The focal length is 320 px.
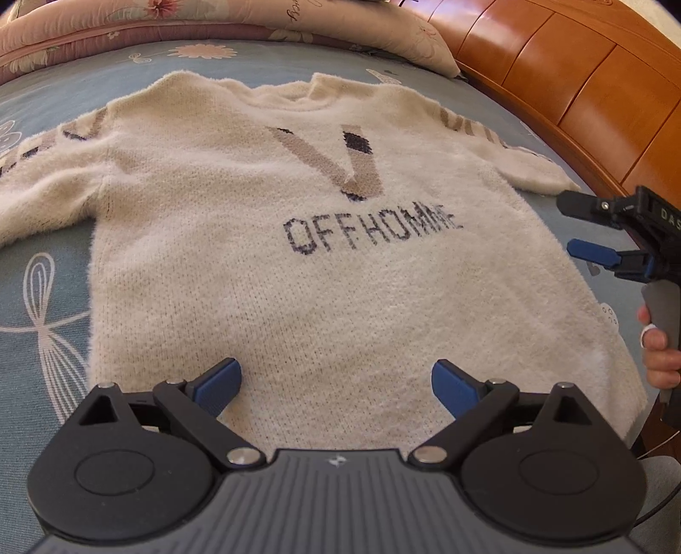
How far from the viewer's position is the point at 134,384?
0.400 feet

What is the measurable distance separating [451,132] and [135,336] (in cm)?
46.1

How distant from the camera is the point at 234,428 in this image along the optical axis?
0.129 meters

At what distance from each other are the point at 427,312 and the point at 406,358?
38 millimetres

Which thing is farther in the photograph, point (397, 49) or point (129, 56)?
point (397, 49)

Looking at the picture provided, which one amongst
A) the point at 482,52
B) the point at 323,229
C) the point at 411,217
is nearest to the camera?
the point at 323,229

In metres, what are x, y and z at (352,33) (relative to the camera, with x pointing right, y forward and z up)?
(0.042, 0.654, 0.687)

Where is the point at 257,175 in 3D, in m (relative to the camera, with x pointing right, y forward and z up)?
(-0.062, 0.232, 0.088)

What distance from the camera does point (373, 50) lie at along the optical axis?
74.1 cm

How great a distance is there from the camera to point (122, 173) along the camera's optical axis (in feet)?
0.634

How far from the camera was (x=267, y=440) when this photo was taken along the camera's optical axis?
130 mm

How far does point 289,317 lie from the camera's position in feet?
0.557

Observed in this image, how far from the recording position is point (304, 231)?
0.211 m

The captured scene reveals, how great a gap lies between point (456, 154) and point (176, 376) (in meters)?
0.386

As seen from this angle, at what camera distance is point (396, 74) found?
0.632 m

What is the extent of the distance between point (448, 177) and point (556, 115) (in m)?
0.737

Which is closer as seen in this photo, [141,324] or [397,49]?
[141,324]
